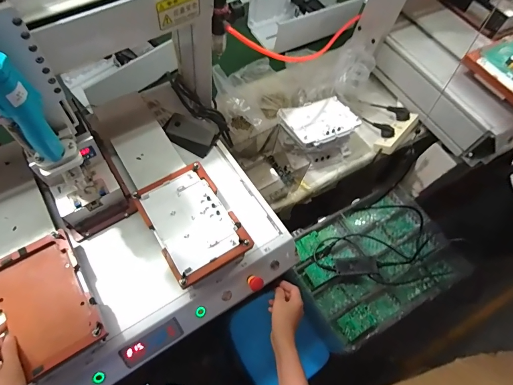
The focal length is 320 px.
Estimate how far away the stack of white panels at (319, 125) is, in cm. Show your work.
Edges: (279, 123), (361, 123)
Real size ≈ 23.5 cm
Apparent size = 361 - 279 = 82 px
Depth = focal length × real size / apparent size = 320 × 23.5 / 82 = 91.7 cm
